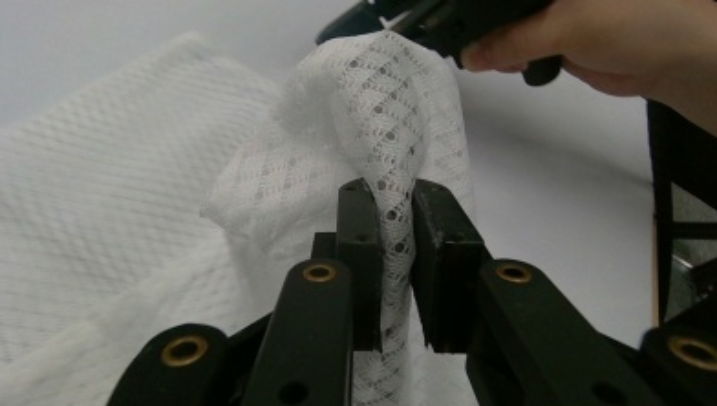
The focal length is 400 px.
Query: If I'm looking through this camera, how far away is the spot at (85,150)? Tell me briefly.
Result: The depth is 7.8in.
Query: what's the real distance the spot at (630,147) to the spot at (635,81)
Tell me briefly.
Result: About 5.2in apart.
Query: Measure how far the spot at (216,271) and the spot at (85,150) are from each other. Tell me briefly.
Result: Around 3.7in, point to point.
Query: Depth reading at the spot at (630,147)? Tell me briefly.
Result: About 13.3in.
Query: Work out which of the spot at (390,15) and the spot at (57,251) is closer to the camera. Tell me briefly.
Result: The spot at (57,251) sits closer.
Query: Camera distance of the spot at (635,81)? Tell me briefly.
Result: 9.1in.
